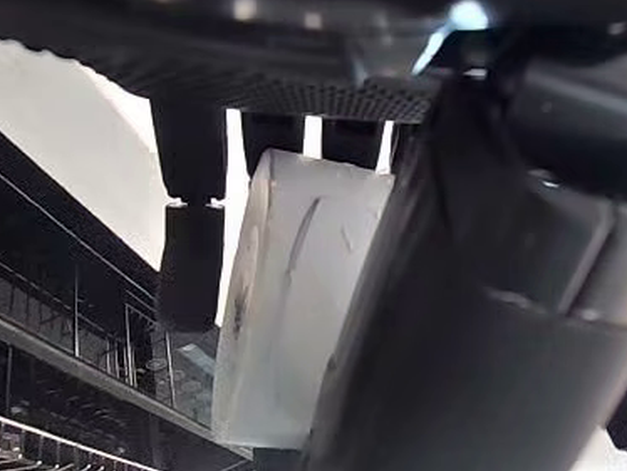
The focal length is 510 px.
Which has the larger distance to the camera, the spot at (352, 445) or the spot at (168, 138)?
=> the spot at (168, 138)
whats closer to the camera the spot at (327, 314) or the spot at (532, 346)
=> the spot at (532, 346)
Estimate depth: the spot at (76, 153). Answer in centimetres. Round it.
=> 20 cm
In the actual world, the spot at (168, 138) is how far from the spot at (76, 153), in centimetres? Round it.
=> 8 cm
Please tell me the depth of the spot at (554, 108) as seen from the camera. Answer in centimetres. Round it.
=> 5 cm
